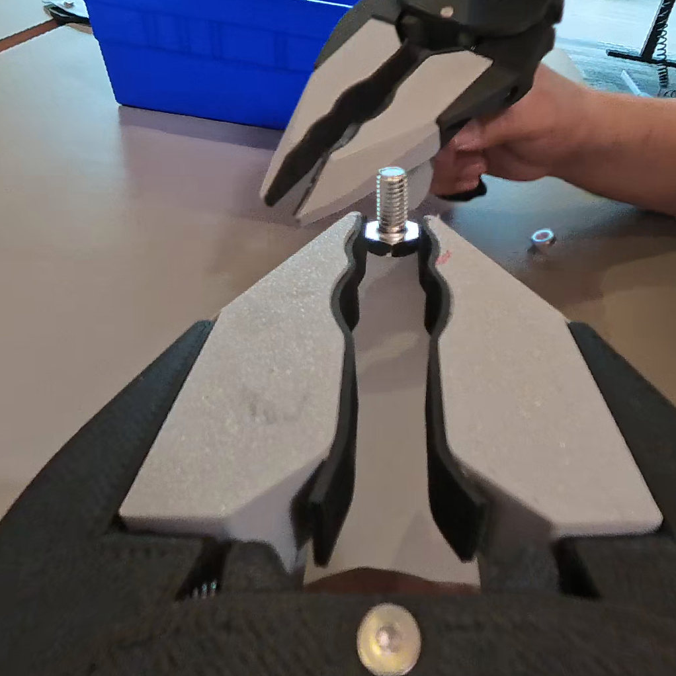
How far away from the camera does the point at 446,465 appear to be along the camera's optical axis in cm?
7.3

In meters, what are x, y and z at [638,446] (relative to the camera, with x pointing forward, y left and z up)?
(0.071, -0.042, -0.014)

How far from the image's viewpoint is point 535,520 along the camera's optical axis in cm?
6.5

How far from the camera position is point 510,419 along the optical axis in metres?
0.08

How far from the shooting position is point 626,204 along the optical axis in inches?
14.89

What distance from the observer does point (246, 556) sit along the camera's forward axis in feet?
0.21

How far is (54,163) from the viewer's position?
1.162ft

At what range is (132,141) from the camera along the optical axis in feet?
1.26

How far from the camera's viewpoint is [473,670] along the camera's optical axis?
0.05 meters

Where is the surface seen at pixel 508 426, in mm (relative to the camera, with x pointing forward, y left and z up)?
(76, -25, -12)

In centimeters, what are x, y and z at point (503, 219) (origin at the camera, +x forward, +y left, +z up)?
(34.6, -11.6, 8.3)

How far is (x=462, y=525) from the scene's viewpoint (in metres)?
0.08
